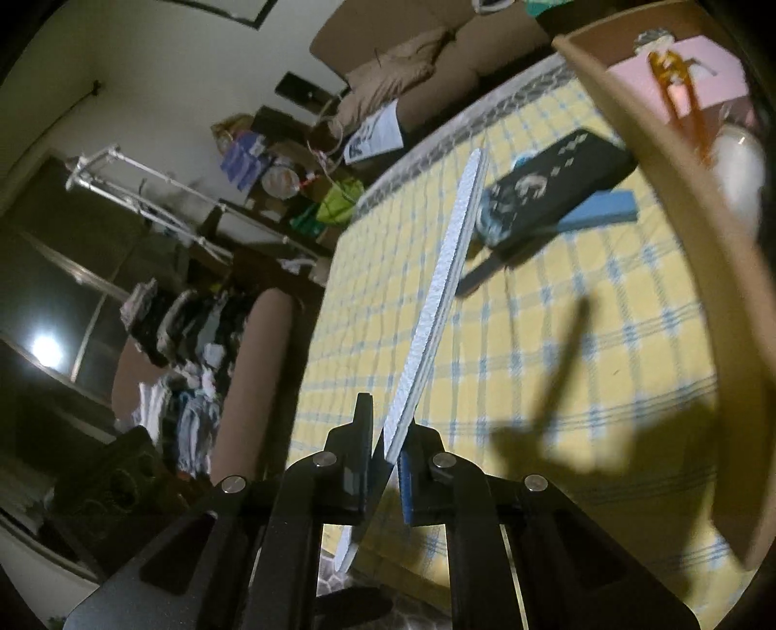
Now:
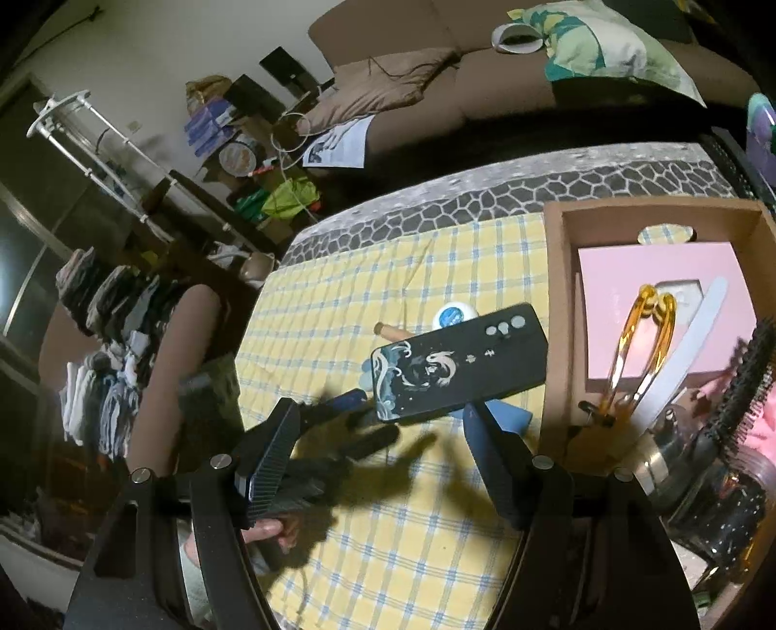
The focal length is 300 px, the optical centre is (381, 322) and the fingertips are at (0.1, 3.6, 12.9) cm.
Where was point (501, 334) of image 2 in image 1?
[570, 150]
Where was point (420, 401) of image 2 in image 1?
[525, 212]
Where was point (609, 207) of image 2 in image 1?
[604, 24]
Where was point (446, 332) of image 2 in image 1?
[524, 166]
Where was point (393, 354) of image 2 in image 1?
[483, 197]
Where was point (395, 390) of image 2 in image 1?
[496, 217]
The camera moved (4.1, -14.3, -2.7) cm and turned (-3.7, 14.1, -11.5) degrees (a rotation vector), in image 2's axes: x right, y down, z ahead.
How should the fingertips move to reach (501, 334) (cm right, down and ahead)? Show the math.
Match in image 1: (570, 150)
Lens distortion: too large to triangulate
Depth ≈ 24.2 cm
Right of the camera ≈ 10.3 cm
Down from the camera ≈ 1.0 cm
Offset = (right, down, depth) - fingertips = (10.3, 1.0, 24.2) - (0.1, 3.6, 12.9) = (10.2, -2.6, 11.3) cm
Would closing now pinch that exact spot? no
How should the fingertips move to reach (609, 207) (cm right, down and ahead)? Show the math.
Match in image 1: (604, 24)
Lens distortion: too large to triangulate
Depth ≈ 16.1 cm
Right of the camera ≈ 16.8 cm
Down from the camera ≈ -8.5 cm
Offset = (right, down, depth) - fingertips = (16.8, -8.5, 16.1) - (0.1, 3.6, 12.9) = (16.7, -12.1, 3.2) cm
Would closing now pinch that exact spot? no
